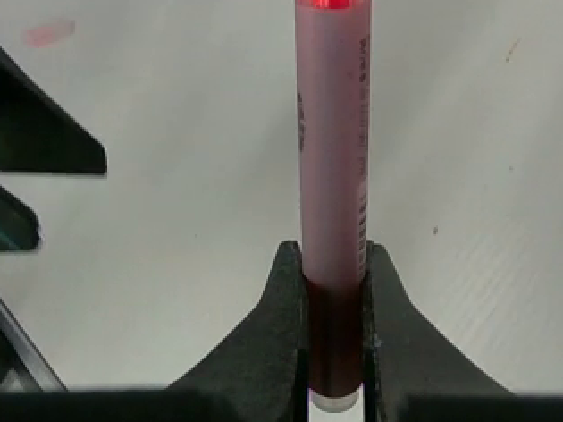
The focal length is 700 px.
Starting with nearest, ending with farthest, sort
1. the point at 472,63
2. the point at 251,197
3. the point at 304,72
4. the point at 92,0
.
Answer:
the point at 304,72 → the point at 472,63 → the point at 251,197 → the point at 92,0

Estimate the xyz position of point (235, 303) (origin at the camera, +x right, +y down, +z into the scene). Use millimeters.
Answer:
(-25, 50, 390)

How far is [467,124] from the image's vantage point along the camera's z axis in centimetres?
33.9

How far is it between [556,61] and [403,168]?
0.301 feet

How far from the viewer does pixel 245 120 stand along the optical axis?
416mm

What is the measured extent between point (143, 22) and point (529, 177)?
11.51 inches

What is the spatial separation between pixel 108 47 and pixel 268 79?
0.146 metres

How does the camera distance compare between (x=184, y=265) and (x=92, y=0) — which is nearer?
(x=184, y=265)

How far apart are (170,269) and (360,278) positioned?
12.20 inches

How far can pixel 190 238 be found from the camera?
418 mm

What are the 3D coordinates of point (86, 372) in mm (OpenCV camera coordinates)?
(-116, 96, 437)

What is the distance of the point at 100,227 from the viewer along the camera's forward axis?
1.505ft

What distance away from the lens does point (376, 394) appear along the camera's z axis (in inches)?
3.03

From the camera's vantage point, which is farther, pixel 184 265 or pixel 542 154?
pixel 184 265

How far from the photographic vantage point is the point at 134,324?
0.425 m

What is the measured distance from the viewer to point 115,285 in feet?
1.445

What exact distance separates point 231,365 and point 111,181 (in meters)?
0.391

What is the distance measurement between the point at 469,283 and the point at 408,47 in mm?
132

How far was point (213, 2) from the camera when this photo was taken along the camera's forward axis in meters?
0.453

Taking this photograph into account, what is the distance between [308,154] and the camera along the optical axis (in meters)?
0.108

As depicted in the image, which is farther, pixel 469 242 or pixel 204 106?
pixel 204 106

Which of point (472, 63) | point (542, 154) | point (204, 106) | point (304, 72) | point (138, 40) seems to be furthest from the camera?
point (138, 40)

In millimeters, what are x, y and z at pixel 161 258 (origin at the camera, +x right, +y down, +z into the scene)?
(-70, 27, 426)
